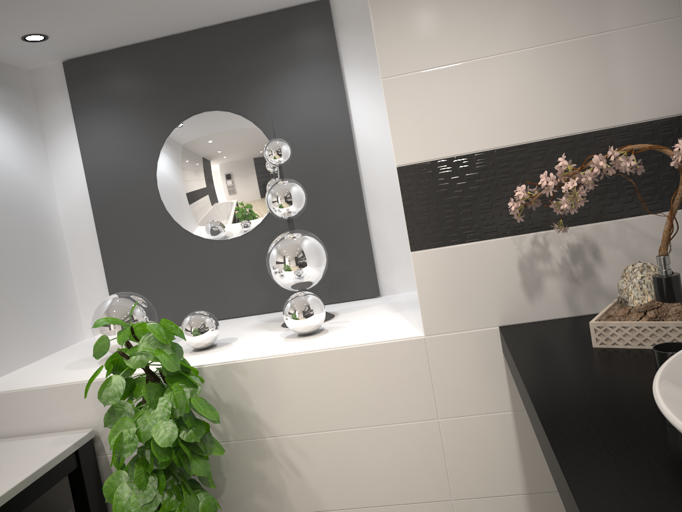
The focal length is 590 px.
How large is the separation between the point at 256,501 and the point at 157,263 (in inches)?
52.2

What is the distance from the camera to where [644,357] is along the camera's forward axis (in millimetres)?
1381

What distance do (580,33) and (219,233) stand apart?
1.80 metres

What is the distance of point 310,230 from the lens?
2.80 m

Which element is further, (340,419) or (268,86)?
(268,86)

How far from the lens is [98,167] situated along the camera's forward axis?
2937mm

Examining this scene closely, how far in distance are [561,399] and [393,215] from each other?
1607mm

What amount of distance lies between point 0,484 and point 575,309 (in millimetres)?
1818

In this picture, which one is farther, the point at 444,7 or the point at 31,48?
the point at 31,48

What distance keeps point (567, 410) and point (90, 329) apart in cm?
257

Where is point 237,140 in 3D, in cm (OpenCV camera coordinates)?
(-49, -45, 278)

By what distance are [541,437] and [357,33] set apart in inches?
81.0

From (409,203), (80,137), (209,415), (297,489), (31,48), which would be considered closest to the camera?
(209,415)

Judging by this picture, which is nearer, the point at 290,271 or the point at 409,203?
the point at 409,203

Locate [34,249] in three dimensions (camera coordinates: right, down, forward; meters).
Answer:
(-1.45, 0.06, 2.79)

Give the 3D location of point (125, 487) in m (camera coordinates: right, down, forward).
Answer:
(-0.65, 0.75, 1.77)

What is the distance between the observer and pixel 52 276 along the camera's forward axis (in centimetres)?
289

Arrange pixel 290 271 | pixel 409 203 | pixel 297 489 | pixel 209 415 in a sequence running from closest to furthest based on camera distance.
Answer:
pixel 209 415
pixel 409 203
pixel 297 489
pixel 290 271

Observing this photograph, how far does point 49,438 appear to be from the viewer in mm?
2103

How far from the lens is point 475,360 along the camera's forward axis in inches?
75.1

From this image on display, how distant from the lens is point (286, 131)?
9.10 ft

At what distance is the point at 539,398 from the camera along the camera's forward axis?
1249 mm

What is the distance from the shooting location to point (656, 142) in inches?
69.5
